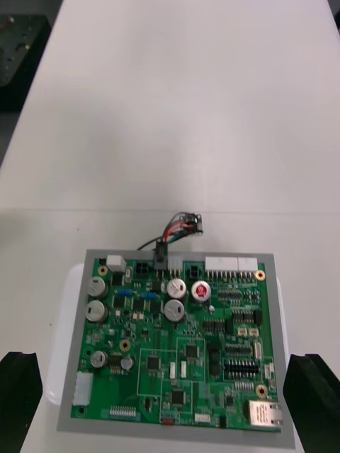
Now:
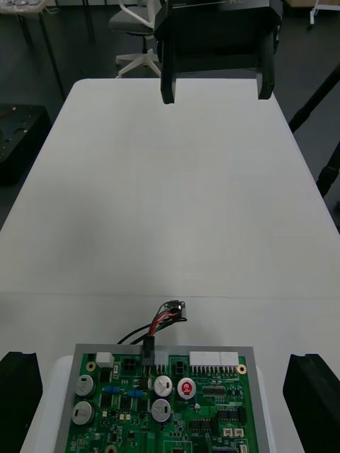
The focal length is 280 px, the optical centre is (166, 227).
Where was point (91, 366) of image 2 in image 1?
[102, 270]
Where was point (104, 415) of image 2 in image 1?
[117, 314]
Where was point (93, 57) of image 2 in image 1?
out of view
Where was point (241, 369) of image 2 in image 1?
[260, 275]
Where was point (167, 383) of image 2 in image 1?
[181, 285]
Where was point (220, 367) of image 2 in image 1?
[237, 272]
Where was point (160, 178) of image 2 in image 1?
[176, 86]
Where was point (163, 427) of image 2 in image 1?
[176, 326]
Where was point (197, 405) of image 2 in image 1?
[211, 307]
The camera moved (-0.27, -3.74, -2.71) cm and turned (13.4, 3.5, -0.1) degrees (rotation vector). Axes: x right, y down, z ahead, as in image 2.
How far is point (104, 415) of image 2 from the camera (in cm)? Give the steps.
Match in image 1: (117, 314)
Lens distortion: too large to triangulate
Depth ≈ 25.9 cm
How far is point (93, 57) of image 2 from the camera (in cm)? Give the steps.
Match in image 1: out of view, so can't triangulate
Depth ≈ 281.0 cm
